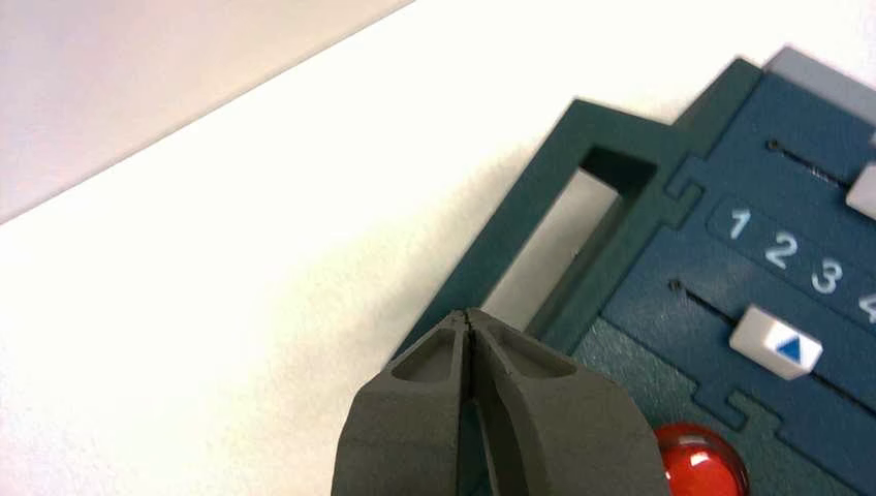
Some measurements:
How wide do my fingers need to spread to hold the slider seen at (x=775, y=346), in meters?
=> 0.015 meters.
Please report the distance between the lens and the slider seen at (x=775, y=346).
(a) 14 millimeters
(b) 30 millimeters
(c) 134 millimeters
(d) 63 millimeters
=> (c) 134 millimeters
